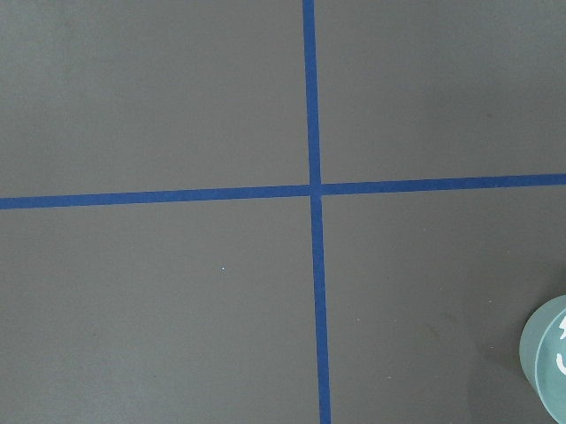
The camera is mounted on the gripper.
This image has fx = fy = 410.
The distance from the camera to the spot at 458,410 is 14.9 inches.
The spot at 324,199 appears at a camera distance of 14.7 inches.
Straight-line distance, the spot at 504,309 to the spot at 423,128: 7.1 inches.
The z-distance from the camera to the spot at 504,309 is 14.7 inches.
